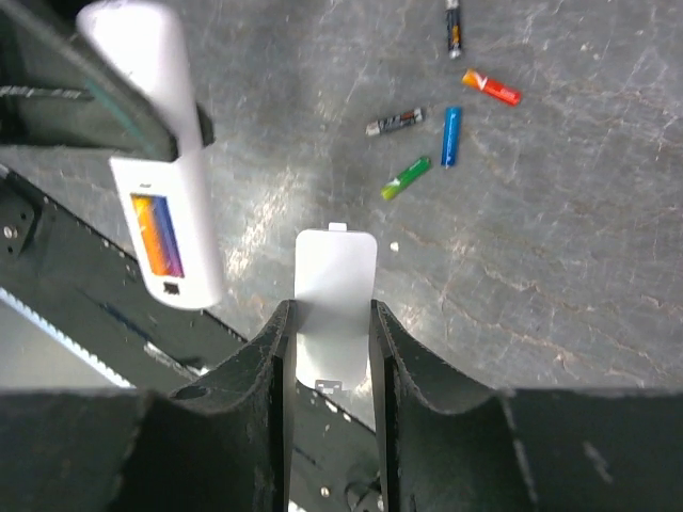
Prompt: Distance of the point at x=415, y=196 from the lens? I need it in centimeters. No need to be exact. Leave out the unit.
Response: 33

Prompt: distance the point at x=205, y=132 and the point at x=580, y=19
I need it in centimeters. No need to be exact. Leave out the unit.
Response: 27

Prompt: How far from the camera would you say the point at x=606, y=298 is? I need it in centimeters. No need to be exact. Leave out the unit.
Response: 32

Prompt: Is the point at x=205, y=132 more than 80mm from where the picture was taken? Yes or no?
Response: yes

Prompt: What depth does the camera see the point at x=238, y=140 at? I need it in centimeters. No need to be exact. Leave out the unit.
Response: 35

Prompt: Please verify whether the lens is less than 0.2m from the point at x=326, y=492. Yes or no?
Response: no

